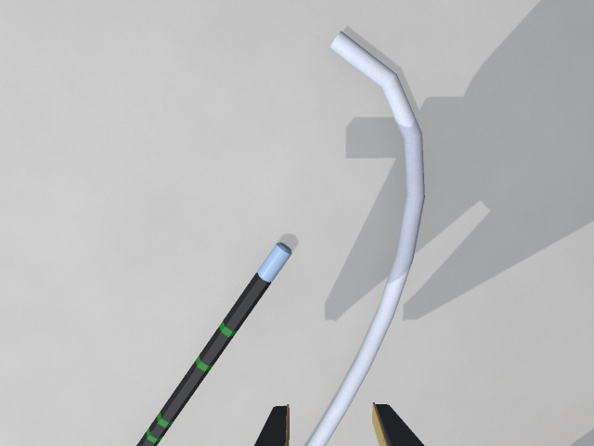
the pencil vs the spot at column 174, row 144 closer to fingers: The pencil.
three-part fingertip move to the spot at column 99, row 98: 81 mm left, 101 mm up and 33 mm forward.
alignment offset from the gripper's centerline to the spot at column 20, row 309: 120 mm left and 20 mm up.
